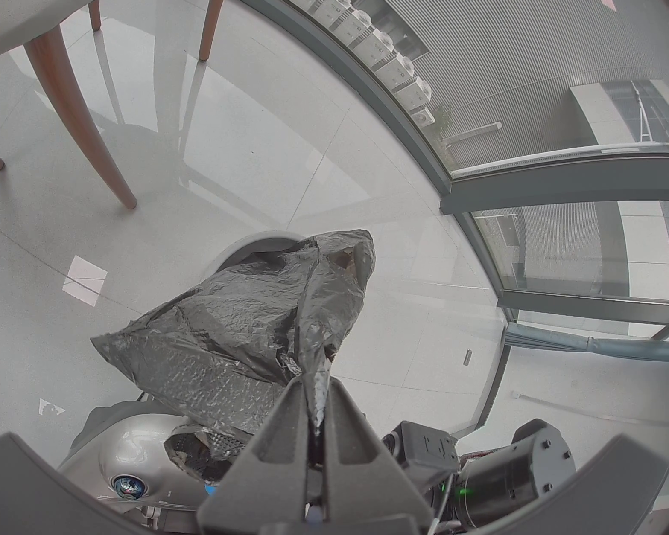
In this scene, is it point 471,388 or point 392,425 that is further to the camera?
point 471,388

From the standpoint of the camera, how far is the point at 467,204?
87.5 centimetres

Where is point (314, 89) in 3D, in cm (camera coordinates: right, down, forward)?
(-4.6, -52.4, 54.3)

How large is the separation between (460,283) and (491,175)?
585 millimetres

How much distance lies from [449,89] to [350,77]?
0.332 m

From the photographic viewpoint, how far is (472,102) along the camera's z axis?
23.03 inches

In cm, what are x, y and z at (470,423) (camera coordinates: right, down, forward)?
(144.2, 158.1, 183.1)

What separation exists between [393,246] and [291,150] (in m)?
0.459

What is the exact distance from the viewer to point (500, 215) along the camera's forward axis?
1.023 m

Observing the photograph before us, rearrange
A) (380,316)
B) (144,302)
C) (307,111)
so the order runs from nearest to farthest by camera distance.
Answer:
(144,302) < (307,111) < (380,316)

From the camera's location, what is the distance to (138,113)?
0.949 ft

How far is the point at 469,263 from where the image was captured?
1.243m

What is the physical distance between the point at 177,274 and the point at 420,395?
3.743 feet

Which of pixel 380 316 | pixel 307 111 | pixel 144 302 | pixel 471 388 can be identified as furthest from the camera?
pixel 471 388

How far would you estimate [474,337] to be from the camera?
1.433 metres

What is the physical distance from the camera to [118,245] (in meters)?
0.296

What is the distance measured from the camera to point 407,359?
868 millimetres

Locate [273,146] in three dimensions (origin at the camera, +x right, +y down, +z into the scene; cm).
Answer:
(-14.4, -29.6, 48.3)

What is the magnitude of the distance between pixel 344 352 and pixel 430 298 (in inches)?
20.00

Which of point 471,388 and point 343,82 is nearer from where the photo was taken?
point 343,82

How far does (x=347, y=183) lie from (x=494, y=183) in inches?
26.42

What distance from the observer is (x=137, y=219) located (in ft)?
1.046

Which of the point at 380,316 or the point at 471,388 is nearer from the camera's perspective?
the point at 380,316
